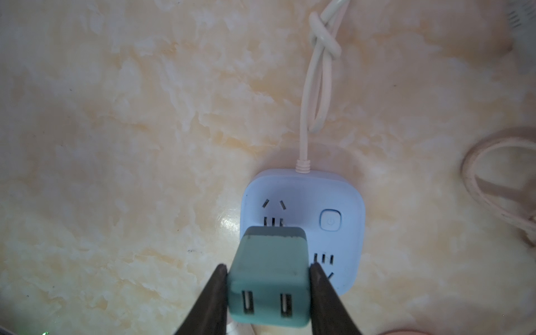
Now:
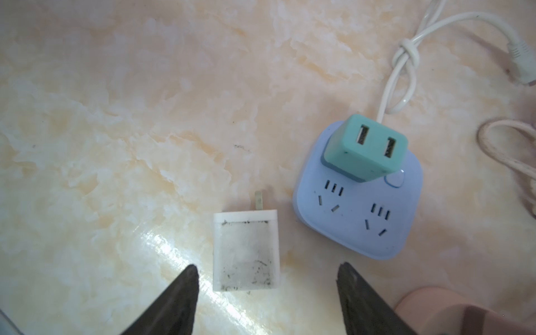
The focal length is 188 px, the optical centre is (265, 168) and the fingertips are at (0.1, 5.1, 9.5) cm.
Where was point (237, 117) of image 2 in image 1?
[180, 224]
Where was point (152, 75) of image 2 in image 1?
[92, 206]
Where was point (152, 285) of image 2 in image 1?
out of view
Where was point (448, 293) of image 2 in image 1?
out of view
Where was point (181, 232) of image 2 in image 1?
[178, 322]
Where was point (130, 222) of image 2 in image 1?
[142, 322]
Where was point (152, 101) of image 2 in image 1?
[105, 229]
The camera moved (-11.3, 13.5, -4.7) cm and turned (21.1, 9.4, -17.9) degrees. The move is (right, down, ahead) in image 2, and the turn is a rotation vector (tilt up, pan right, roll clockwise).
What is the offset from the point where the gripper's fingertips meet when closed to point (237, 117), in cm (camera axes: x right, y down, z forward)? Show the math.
In image 1: (180, 224)
Lens distortion: small
With the camera's turn undone = (180, 224) rotated by (-21.1, -9.4, 17.9) degrees = (88, 277)
Disparity in y = 277 - 117 = 160 px
Pixels from centre = 277 - 168 = 109 px
Depth = (focal length * move down - pixels from centre * move ahead) / disparity = (188 * 13.5 - 109 * (-4.7)) / 160 = (2538 - (-512.3)) / 160 = 3050.3 / 160 = 19.1 cm
Right of the camera ~ -2.8 cm
Down from the camera ~ -4.9 cm
Offset = (right, down, depth) - fingertips = (-2.8, -4.9, 19.1) - (0.1, 5.1, 9.5) = (-2.9, -10.0, 9.6) cm
Would the fingertips close on that exact spot? no
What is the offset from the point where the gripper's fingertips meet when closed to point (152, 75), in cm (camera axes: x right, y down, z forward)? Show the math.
In image 1: (92, 206)
Lens distortion: small
With the camera's turn undone = (92, 206) rotated by (-21.1, -9.4, 17.9) degrees = (-18, 219)
Disparity in x = -18 - 152 = -170 px
Pixels from centre = -18 - 265 = -283 px
Depth = (focal length * move right - pixels from centre * move ahead) / disparity = (188 * (-11.3) - (-283) * (-4.7)) / (-170) = (-2124.4 - 1330.1) / (-170) = -3454.5 / (-170) = 20.3 cm
Right of the camera ~ -12.3 cm
Down from the camera ~ -9.4 cm
Offset = (right, down, depth) - fingertips = (-12.3, -9.4, 20.3) - (0.1, 5.1, 9.5) = (-12.4, -14.5, 10.8) cm
Would the fingertips close on that exact spot? no
